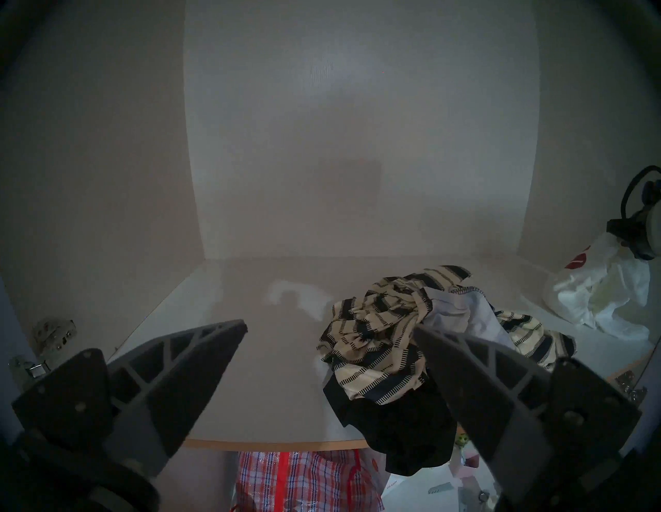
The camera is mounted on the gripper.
(1) the depth at point <114, 60>? A rough figure will do. Say it as you would aloud.
Solution: Thirty centimetres.
(2) the depth at point <186, 301>? A rough figure will do. Say it as you would aloud.
Solution: Forty-nine centimetres.
(3) the depth at point <512, 90>? A rough figure will do. Say it as you would aloud.
Solution: Fifty-eight centimetres.
(4) the depth at point <438, 41>? A rough figure will do. Say it as you would aloud.
Solution: Fifty-three centimetres.
(5) the depth at point <336, 329>? A rough figure will do. Say it as you would aloud.
Solution: Thirty-two centimetres.
(6) the depth at point <184, 93>? A rough figure will do. Say it as you would aloud.
Solution: Fifty-four centimetres.
